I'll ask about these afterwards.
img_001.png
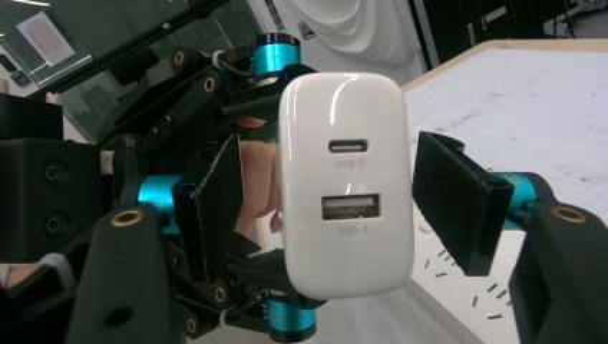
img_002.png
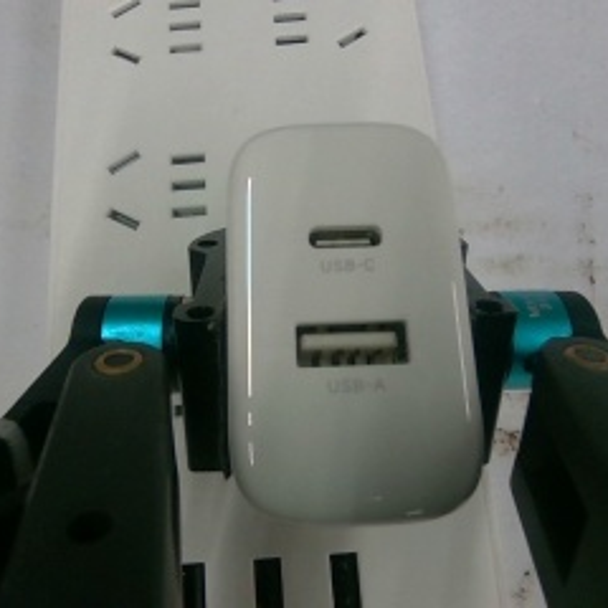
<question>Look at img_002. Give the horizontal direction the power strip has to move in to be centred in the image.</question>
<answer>right</answer>
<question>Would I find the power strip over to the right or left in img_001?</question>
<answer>right</answer>
